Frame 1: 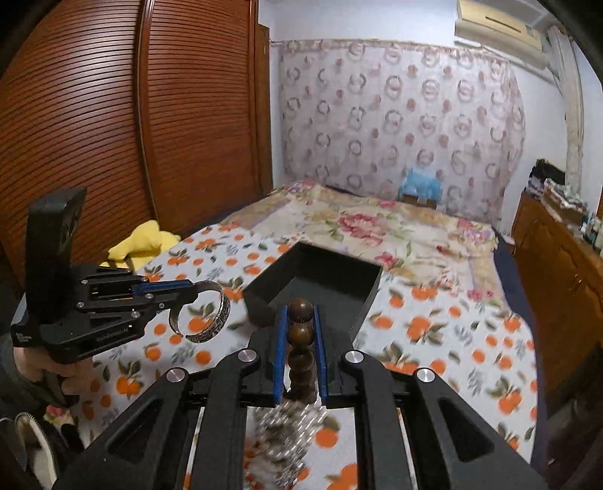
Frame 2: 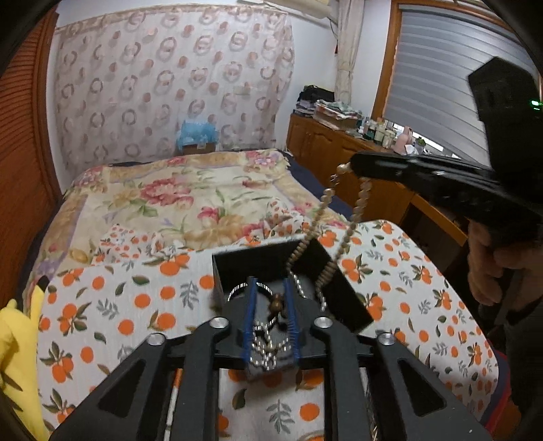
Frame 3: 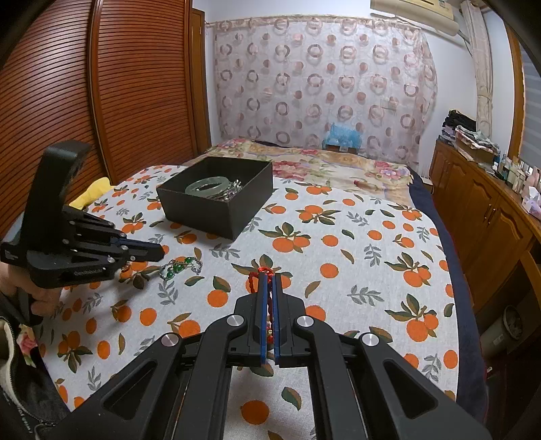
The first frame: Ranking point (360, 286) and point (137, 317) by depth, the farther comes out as point (360, 286).
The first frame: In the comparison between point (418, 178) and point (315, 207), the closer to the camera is point (315, 207).
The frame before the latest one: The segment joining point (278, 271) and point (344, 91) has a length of 211 centimetres.
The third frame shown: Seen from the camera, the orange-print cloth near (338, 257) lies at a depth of 23 centimetres.
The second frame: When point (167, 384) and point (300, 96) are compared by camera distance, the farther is point (300, 96).
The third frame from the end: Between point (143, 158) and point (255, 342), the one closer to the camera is point (255, 342).
